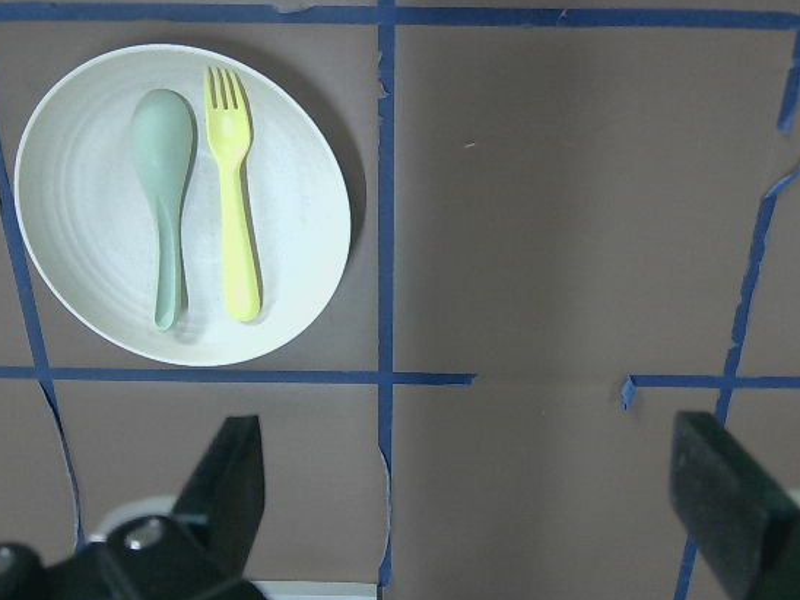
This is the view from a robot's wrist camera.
**Question:** Could the gripper sweep through the whole left half of the photo and hit the fork seen at (224,94)?
A) yes
B) no
**Answer:** A

**Question:** In the camera's view, would moving the gripper a little to the left bring it sideways nearer to the fork seen at (224,94)?
A) yes
B) no
**Answer:** A

